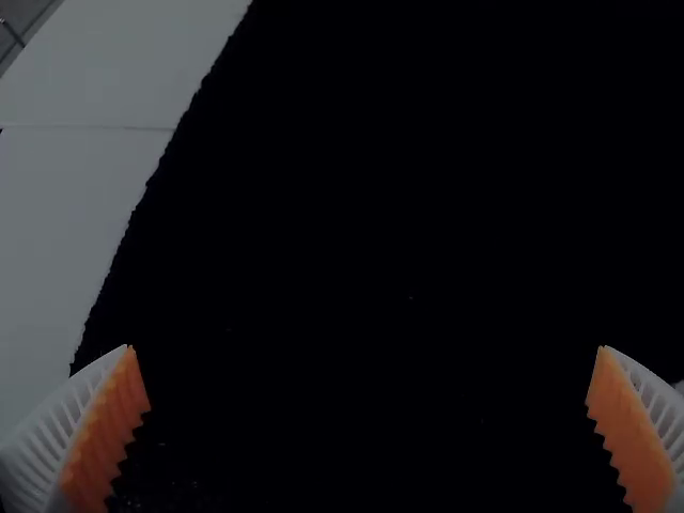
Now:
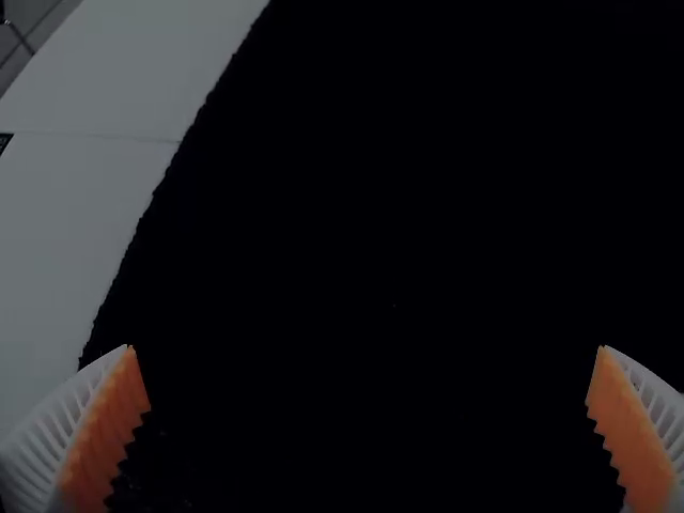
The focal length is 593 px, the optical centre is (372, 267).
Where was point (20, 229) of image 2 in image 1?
[9, 227]
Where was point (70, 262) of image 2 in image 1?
[60, 260]
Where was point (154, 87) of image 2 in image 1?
[147, 74]
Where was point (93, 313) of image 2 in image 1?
[84, 315]
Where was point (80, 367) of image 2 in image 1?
[74, 371]
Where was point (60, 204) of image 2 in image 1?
[50, 200]
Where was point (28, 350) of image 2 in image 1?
[18, 355]
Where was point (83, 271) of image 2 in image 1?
[75, 270]
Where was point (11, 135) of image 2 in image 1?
[3, 129]
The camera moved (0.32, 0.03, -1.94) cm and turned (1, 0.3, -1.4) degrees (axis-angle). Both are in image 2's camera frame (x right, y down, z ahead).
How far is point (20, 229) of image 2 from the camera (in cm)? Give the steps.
Match in image 1: (9, 227)
Lens distortion: too large to triangulate
Depth by eye ≈ 28.9 cm
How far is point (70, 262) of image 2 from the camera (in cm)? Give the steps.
Match in image 1: (60, 260)
Lens distortion: too large to triangulate
Depth by eye ≈ 27.8 cm
